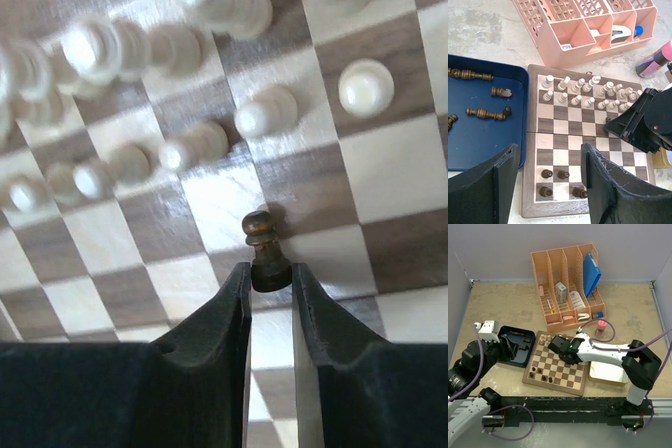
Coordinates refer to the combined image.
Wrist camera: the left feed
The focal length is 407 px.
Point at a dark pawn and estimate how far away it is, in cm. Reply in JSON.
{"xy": [264, 244], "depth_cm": 14.4}
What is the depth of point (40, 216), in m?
0.176
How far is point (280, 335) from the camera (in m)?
0.167
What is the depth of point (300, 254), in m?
0.151
